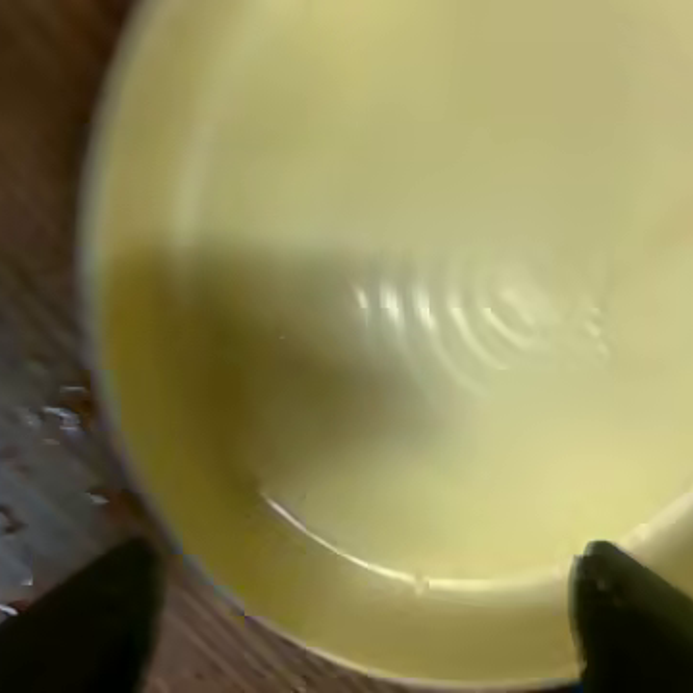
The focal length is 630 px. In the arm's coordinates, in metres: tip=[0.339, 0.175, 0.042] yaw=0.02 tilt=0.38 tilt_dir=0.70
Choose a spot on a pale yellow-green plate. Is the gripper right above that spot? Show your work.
Pale yellow-green plate: at (412, 128)
Spot straight below the gripper: (306, 460)
Error right in the image ~ 0.021 m
Error up in the image ~ 0.070 m
Image right, in the arm's axes = (cos(yaw), sin(yaw)) = (cos(0.02), sin(0.02)) = (1.000, 0.020)
Image up, in the arm's axes = (-sin(yaw), cos(yaw)) = (-0.020, 1.000)
Move = error right * image right + error up * image up = 0.021 * (1.000, 0.020) + 0.070 * (-0.020, 1.000) = (0.020, 0.070) m
Goal = tip + move = (0.339, 0.175) + (0.020, 0.070) = (0.359, 0.245) m
Distance to move = sqrt(0.020**2 + 0.070**2) = 0.073 m
Lined up (within 0.02 m)? 0.073 >= 0.02, so no
